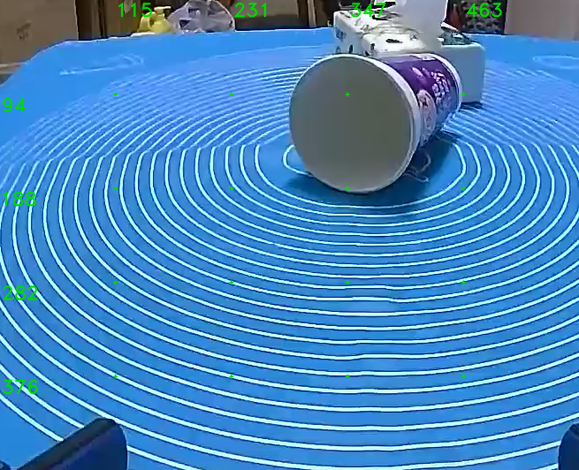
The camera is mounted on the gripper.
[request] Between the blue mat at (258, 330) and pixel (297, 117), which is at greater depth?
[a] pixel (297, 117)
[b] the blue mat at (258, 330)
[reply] [a] pixel (297, 117)
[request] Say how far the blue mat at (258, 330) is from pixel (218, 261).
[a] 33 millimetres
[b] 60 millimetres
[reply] [b] 60 millimetres
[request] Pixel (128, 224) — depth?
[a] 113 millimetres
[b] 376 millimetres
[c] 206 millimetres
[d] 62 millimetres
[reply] [b] 376 millimetres
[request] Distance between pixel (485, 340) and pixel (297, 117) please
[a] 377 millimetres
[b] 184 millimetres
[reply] [b] 184 millimetres
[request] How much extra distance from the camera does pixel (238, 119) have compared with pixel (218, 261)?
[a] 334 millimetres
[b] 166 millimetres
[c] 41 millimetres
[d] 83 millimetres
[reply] [b] 166 millimetres
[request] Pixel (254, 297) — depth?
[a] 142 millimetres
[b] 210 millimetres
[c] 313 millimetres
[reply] [c] 313 millimetres
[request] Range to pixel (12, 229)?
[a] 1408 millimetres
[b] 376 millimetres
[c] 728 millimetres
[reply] [b] 376 millimetres
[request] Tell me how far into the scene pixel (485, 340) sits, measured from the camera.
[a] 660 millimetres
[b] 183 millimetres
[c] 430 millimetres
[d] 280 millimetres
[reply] [d] 280 millimetres
